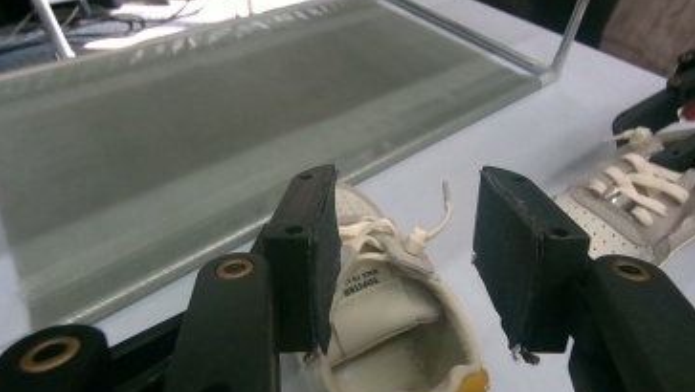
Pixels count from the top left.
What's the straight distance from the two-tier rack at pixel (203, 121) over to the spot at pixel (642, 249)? 0.309 m.
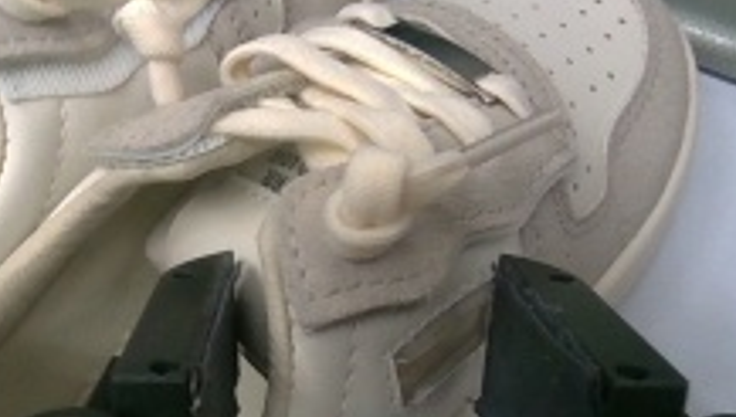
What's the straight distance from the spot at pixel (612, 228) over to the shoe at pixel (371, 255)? 0.051 m.
